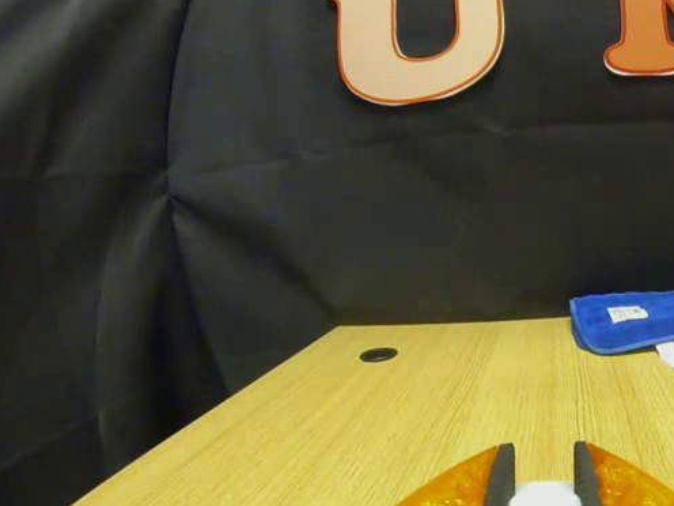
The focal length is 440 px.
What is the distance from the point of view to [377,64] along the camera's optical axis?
0.65 meters

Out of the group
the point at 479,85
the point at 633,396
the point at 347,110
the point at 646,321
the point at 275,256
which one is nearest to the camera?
the point at 633,396

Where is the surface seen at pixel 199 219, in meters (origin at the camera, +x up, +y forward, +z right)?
(0.069, 0.804, -0.271)

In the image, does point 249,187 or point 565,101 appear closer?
point 565,101

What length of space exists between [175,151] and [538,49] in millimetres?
658

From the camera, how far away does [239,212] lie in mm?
792

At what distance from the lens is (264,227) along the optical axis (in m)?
0.79

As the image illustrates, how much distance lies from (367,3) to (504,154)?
38.8cm

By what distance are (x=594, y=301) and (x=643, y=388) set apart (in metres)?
0.24

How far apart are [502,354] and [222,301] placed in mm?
541

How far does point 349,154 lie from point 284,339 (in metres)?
0.41

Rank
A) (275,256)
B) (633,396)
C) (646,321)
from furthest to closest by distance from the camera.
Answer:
(275,256), (646,321), (633,396)

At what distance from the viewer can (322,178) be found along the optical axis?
2.407 feet

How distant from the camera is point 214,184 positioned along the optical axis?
2.577 ft

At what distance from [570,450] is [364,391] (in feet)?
0.92

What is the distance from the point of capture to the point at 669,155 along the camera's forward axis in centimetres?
46.4

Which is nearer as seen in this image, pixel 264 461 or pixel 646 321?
pixel 264 461

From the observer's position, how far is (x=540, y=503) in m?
0.09

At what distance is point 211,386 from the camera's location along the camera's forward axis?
852 mm

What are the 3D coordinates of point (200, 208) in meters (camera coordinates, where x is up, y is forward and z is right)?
(0.090, 0.798, -0.268)

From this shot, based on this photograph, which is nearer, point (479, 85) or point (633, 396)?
point (633, 396)

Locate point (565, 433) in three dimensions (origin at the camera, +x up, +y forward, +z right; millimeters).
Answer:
(-193, 328, 195)

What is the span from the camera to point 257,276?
0.82m
